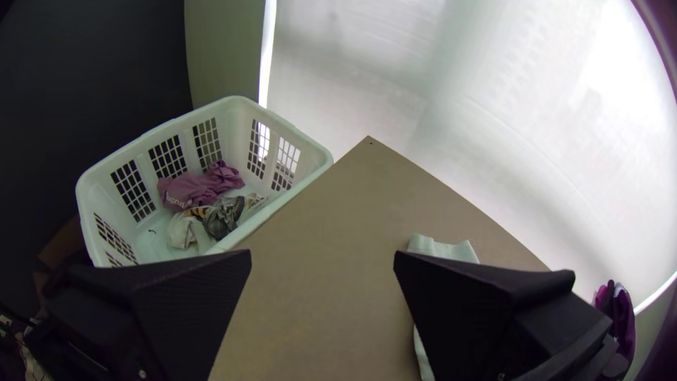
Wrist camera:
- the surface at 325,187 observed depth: 0.488 m.
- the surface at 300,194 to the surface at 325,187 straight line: 0.054 m.
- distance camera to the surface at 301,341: 0.296 m.
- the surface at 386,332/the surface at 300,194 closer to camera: The surface at 386,332.
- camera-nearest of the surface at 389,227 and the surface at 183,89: The surface at 389,227.
